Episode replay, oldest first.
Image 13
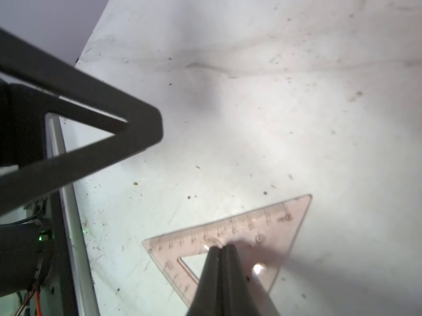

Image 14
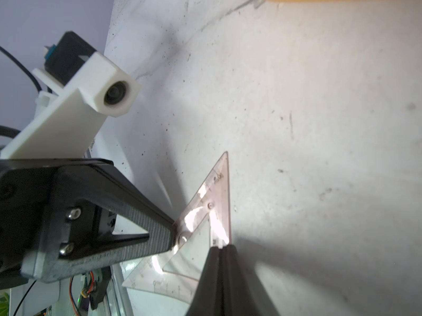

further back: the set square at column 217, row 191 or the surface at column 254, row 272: The set square at column 217, row 191
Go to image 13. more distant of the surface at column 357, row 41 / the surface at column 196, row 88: The surface at column 196, row 88
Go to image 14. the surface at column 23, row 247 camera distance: 0.117 meters
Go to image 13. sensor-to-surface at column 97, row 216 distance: 0.179 meters
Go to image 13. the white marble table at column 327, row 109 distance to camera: 0.083 meters
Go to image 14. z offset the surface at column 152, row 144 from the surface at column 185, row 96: 0.036 meters
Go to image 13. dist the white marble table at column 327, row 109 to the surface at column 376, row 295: 0.074 meters
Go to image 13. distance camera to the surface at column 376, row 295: 0.066 meters
